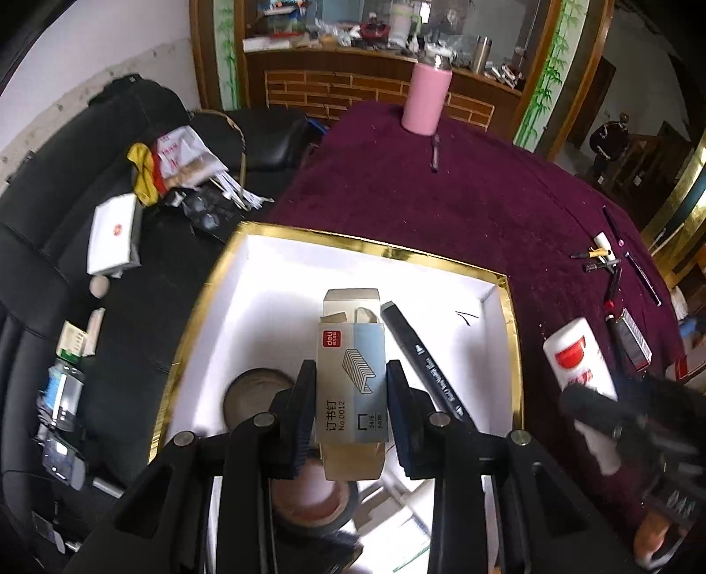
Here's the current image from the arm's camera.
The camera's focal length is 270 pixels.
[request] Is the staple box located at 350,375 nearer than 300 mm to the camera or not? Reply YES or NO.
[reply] YES.
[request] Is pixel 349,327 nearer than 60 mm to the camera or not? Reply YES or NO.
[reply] NO.
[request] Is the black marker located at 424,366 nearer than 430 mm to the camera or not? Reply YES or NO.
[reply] YES.
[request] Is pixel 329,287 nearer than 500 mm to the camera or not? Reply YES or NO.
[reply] YES.
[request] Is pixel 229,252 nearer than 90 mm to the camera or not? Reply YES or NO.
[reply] NO.
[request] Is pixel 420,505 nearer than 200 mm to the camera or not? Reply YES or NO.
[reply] YES.
